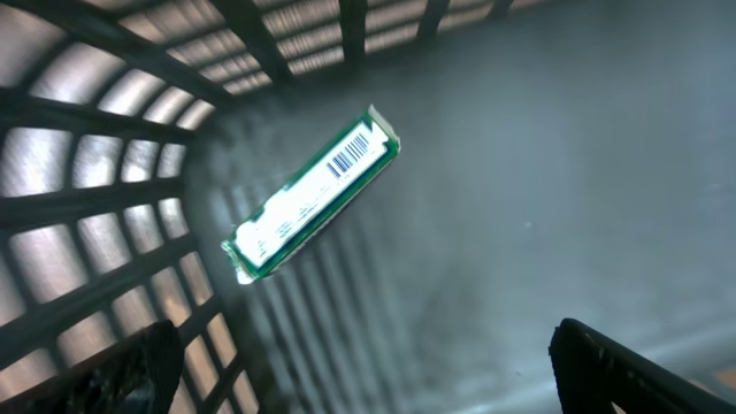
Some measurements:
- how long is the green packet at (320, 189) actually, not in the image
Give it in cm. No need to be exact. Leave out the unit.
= 10
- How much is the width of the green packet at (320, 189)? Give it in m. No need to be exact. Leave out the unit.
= 0.03
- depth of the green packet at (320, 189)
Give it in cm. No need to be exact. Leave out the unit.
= 18
